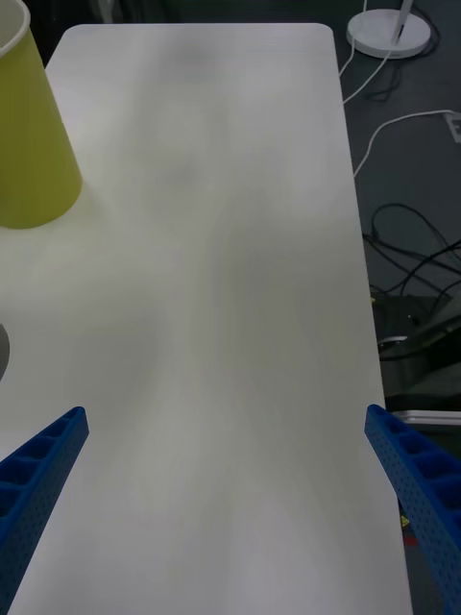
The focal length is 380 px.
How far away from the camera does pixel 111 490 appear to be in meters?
0.388

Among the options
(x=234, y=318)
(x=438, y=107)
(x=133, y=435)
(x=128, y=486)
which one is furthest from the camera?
(x=438, y=107)

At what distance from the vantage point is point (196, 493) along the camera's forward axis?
385mm

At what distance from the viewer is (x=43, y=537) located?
1.210ft

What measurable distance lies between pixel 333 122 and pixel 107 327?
1.728ft

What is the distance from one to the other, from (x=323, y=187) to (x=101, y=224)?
1.136 ft

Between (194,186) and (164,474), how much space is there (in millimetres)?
420

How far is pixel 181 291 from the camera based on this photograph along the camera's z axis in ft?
1.653

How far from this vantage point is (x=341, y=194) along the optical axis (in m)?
0.583

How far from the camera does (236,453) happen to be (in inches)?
15.85

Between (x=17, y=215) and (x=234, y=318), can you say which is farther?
(x=17, y=215)

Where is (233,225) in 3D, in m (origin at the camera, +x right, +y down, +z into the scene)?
(0.007, -0.124, 0.558)

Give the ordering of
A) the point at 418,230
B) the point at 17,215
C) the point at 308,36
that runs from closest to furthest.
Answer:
the point at 17,215 → the point at 308,36 → the point at 418,230

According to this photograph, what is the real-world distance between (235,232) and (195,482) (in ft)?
1.108

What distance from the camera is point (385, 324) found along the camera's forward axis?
1.046 metres

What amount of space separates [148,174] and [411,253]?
114.8cm

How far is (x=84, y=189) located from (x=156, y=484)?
0.457 m

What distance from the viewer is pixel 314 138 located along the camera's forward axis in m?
0.647

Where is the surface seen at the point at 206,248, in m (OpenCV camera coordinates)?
(-0.033, -0.087, 0.538)

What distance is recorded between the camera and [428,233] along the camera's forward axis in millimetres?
1460

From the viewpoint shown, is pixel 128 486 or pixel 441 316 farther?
pixel 441 316

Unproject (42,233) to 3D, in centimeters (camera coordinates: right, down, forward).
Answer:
(-27.8, -11.4, 56.1)

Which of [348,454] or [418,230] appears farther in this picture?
[418,230]
